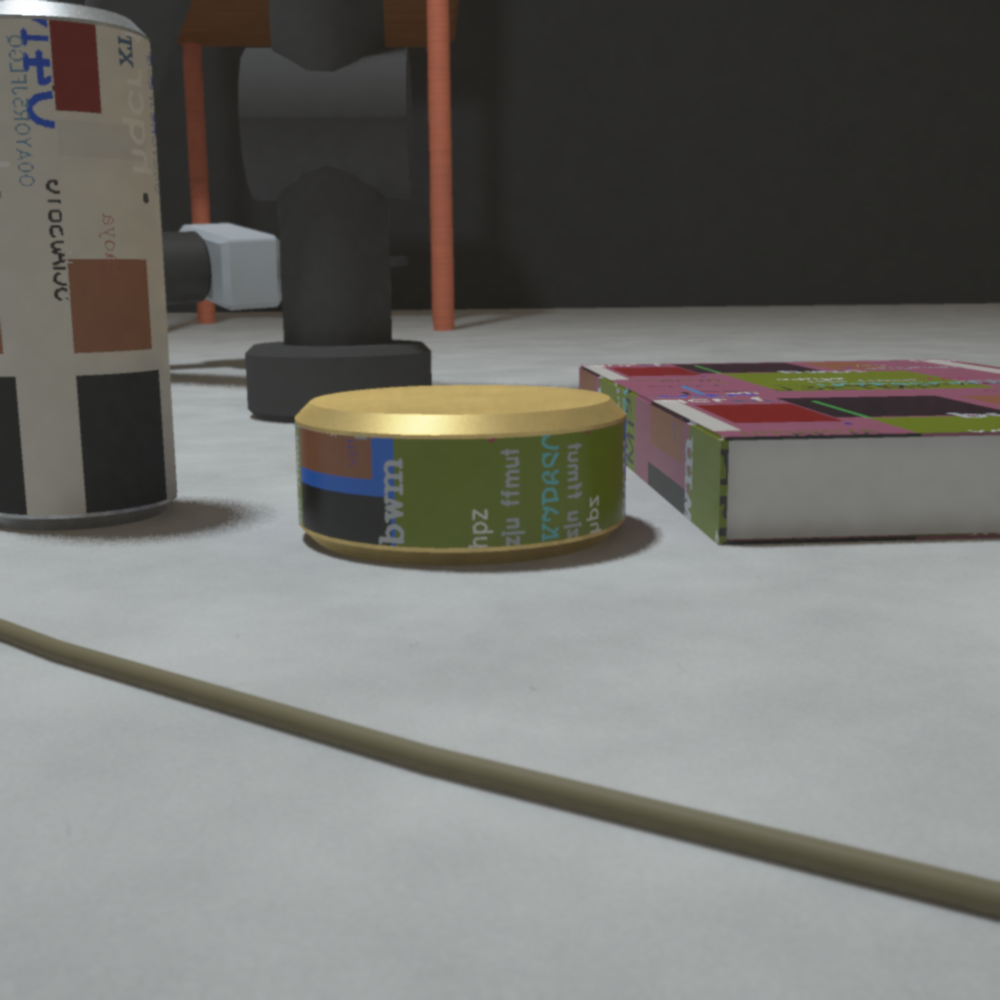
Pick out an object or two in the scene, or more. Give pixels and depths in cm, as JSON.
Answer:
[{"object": "book", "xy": [815, 446], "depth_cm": 28.9}]

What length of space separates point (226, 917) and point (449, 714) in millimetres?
61

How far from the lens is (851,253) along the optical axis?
2.676 m

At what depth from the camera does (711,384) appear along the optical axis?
42.6 centimetres

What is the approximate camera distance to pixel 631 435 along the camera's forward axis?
0.404 meters

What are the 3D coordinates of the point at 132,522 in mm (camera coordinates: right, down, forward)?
(-101, 6, 325)

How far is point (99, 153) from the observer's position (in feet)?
0.987

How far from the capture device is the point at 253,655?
0.208 metres

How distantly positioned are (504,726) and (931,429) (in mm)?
170

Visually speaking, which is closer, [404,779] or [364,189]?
[404,779]

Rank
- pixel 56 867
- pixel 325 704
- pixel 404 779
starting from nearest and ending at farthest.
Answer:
1. pixel 56 867
2. pixel 404 779
3. pixel 325 704

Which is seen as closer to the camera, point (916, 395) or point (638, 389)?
point (916, 395)

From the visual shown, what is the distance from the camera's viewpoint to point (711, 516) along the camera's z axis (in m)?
0.296

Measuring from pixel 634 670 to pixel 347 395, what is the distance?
0.143 metres

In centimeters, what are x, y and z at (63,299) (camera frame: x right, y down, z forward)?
(-11.2, -5.1, 30.2)

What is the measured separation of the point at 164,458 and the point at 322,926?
0.229 metres

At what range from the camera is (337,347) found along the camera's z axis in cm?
54.4

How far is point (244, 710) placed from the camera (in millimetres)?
177
